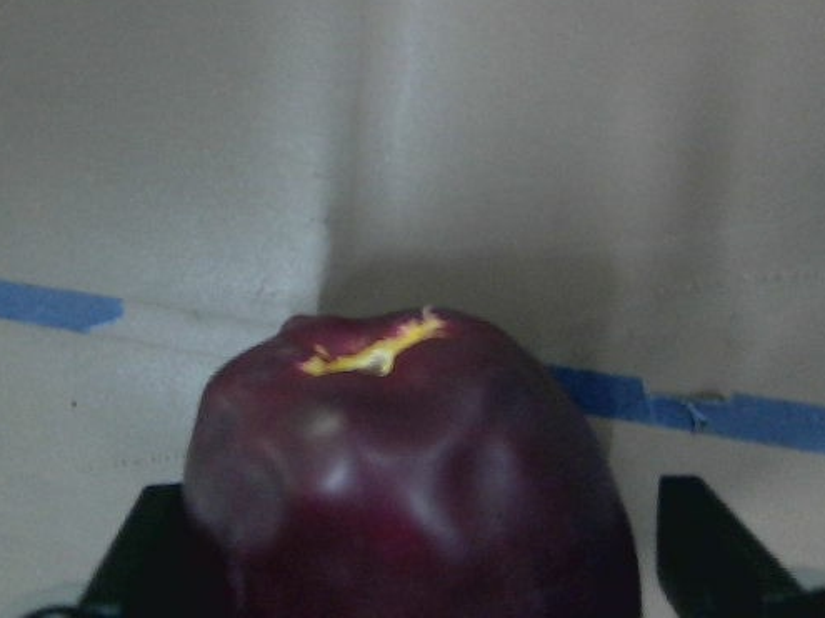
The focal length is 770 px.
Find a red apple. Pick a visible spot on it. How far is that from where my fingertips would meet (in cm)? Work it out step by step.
Where the fingertips would meet: pixel (417, 499), depth ~ 16.0 cm
Red apple: pixel (392, 467), depth ~ 12.3 cm
Ahead = object depth - fingertip depth = 12.3 - 16.0 = -3.7 cm
Right of the fingertips ~ -0.7 cm
Down from the fingertips ~ -1.9 cm
Distance = sqrt(ahead**2 + right**2 + down**2) = sqrt((-3.7)**2 + (-0.7)**2 + (-1.9)**2) = 4.2 cm
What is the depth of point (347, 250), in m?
0.15
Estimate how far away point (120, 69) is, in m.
0.15
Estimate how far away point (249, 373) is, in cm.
14.1
